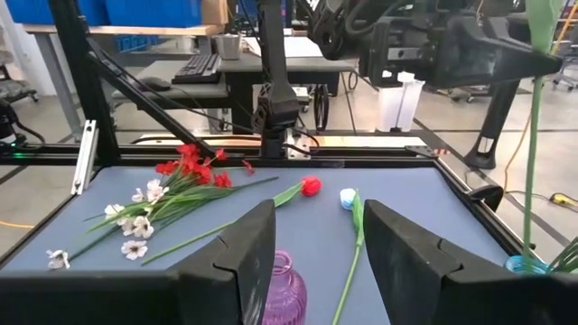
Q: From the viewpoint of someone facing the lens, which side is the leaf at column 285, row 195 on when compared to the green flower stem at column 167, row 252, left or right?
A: left
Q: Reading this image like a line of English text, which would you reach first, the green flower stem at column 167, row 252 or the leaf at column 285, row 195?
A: the green flower stem
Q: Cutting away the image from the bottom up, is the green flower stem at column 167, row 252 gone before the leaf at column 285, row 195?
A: yes
